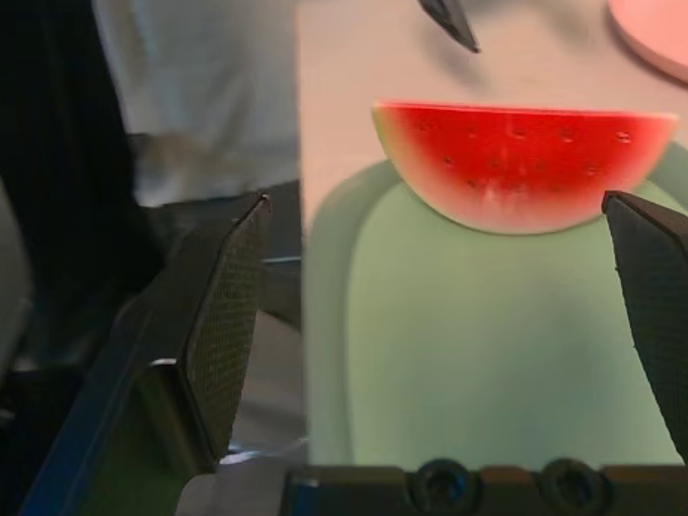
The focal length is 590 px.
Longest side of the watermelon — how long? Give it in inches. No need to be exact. ~4 inches
